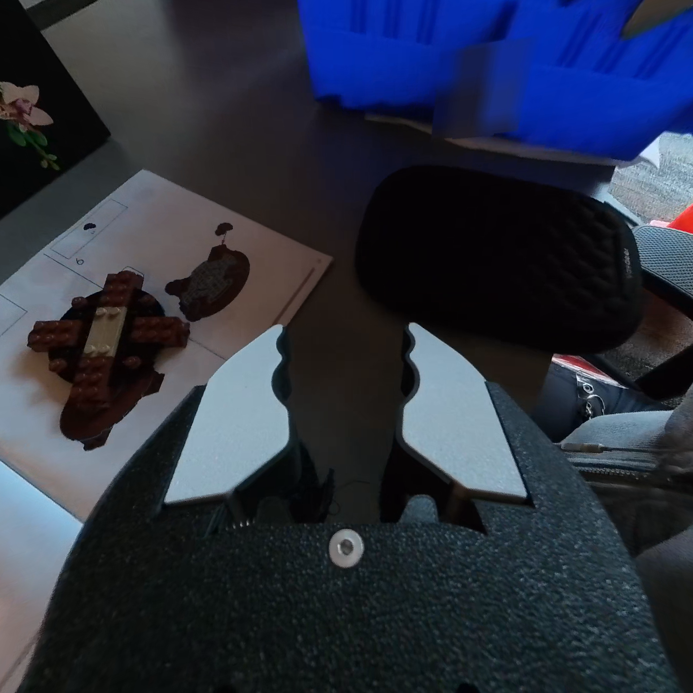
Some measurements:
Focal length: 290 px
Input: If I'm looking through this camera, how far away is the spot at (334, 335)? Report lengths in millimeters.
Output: 183 millimeters
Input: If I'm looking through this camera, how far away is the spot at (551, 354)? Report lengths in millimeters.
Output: 181 millimeters
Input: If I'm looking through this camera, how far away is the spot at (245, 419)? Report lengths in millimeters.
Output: 79 millimeters
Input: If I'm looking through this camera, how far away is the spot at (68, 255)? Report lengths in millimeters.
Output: 200 millimeters
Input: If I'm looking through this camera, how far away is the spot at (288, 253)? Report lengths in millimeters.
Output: 205 millimeters
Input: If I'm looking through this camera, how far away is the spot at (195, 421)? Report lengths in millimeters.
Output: 79 millimeters
